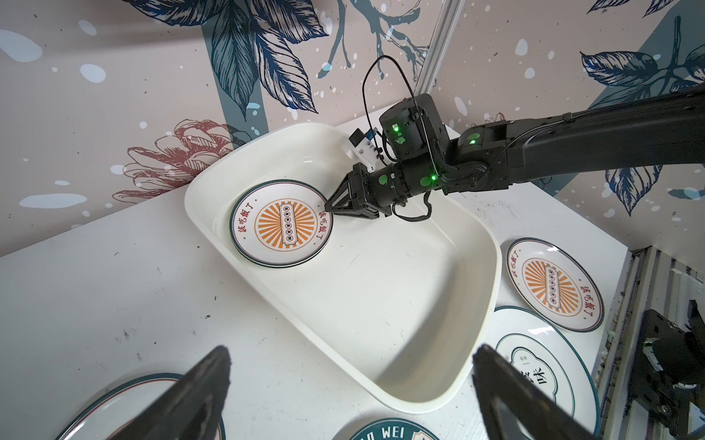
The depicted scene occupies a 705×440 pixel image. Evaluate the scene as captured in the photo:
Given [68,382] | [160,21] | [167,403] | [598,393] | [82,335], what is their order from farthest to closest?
[598,393] > [160,21] > [82,335] > [68,382] > [167,403]

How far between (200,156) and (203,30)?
20.7cm

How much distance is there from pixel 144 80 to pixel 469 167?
48.0cm

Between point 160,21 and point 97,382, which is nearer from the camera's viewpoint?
point 97,382

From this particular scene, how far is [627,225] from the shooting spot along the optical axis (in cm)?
61.7

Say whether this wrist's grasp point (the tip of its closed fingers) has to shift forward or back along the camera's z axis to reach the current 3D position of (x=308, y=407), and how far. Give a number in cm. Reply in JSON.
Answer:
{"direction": "forward", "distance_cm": 22.2}

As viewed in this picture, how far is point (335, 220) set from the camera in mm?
489

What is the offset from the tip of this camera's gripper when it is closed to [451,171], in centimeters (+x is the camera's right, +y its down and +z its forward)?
(13.0, -10.3, 22.4)

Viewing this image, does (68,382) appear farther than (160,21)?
No

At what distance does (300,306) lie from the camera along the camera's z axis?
38.3 cm

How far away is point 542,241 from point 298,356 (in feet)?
1.781

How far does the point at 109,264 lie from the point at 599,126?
64.4cm

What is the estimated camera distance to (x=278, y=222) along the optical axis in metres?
0.452

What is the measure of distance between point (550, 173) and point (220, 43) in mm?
510

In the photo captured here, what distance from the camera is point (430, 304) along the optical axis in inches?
16.47

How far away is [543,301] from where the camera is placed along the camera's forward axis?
461 millimetres

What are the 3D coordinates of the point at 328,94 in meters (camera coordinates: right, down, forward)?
(-0.057, -0.285, 0.628)

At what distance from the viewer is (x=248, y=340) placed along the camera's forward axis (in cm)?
35.0

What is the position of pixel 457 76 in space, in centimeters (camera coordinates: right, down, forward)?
(32.9, -40.1, 76.5)

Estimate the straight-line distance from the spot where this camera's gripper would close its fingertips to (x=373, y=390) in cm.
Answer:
20.8

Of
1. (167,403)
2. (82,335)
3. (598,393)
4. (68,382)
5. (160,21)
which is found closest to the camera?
(167,403)

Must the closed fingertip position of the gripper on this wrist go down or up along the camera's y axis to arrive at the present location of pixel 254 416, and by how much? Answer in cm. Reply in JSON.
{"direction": "down", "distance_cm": 18.0}

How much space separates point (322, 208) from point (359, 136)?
143mm

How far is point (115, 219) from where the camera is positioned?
1.400 ft

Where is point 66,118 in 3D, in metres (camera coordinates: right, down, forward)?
(-0.390, -0.123, 0.339)

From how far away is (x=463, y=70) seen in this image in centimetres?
74.4

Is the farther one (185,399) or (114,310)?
(114,310)
